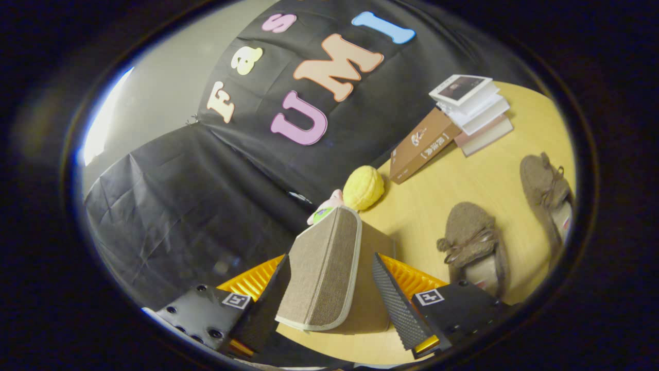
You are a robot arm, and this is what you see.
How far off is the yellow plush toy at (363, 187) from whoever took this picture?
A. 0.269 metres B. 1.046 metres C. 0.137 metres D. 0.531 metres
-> D. 0.531 metres
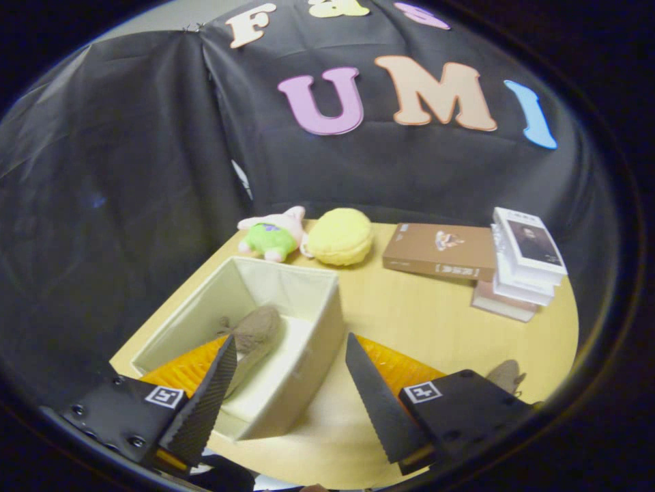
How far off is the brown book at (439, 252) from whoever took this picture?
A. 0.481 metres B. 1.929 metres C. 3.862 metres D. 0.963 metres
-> A. 0.481 metres
